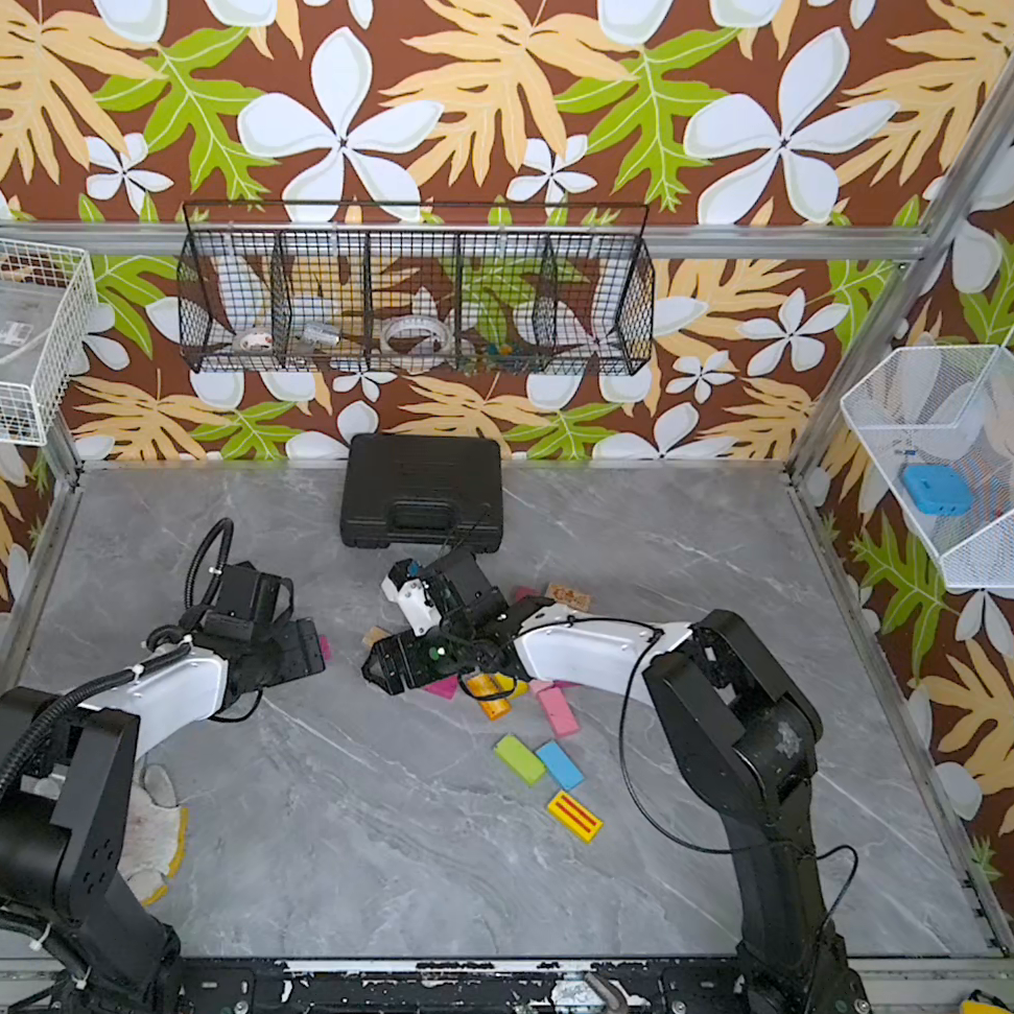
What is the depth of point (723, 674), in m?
0.600
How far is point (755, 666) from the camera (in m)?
0.573
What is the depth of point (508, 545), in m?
1.131
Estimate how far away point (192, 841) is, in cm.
86.6
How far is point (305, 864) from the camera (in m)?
0.848
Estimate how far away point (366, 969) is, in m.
0.783
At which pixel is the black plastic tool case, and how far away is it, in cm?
(440, 491), 114.4 cm
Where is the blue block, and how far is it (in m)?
(568, 774), 0.906 m
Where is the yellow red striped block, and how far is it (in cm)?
(588, 825), 87.2 cm
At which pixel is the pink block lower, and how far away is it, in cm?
(563, 722), 94.2 cm
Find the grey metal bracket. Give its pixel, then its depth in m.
(614, 1005), 0.752 m
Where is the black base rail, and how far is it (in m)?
(703, 1007), 0.756 m
